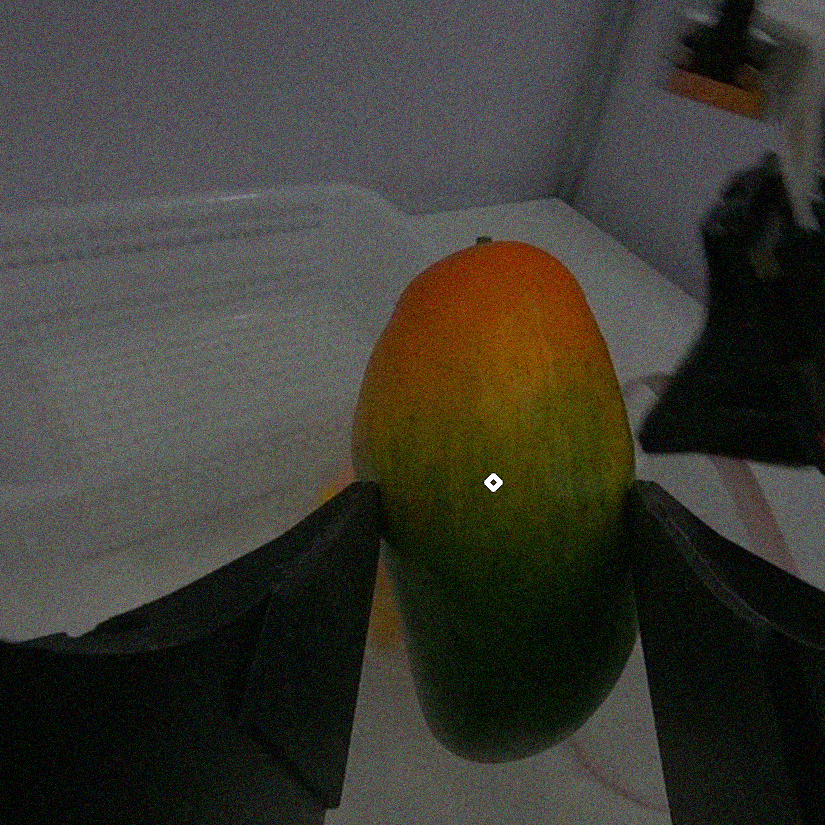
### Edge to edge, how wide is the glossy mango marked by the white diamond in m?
About 0.055 m.

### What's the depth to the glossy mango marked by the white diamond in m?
About 0.130 m.

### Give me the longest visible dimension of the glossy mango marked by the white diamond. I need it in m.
About 0.108 m.

